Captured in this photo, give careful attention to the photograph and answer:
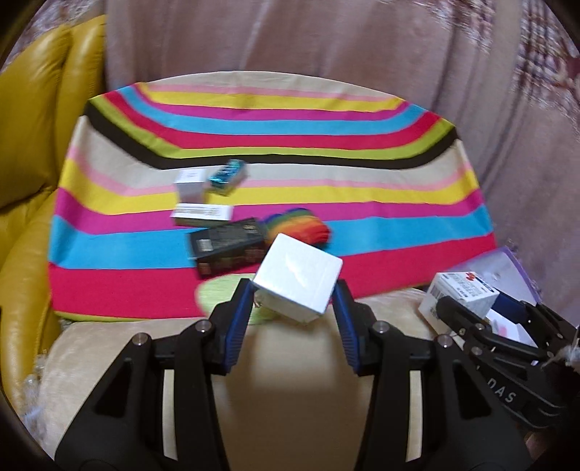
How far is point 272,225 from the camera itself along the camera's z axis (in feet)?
0.831

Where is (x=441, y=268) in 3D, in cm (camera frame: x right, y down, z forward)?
(22.4, 6.3, 27.8)

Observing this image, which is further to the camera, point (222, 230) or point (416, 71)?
point (416, 71)

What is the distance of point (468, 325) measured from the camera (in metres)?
0.096

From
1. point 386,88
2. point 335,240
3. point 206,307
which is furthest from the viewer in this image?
point 386,88

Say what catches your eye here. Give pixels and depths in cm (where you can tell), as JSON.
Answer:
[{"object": "glossy white cardboard cube box", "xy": [298, 278], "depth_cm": 11.1}, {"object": "shiny yellow leather armchair", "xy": [33, 138]}, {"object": "matt woven striped cloth", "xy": [276, 145], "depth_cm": 48.8}]

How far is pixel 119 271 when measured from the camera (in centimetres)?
20.5

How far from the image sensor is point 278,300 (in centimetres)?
10.9

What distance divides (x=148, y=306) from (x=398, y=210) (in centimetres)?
39.9

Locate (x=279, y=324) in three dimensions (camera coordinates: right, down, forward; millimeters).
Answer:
(-10, 74, 158)

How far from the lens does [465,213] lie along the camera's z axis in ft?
1.323

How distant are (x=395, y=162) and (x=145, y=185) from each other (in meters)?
0.556

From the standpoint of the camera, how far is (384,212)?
1.162 ft

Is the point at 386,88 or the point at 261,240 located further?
the point at 386,88

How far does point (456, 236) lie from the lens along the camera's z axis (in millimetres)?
340

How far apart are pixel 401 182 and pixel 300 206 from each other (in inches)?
10.67

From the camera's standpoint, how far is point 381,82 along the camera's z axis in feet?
1.935

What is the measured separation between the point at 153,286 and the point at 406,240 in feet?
1.145
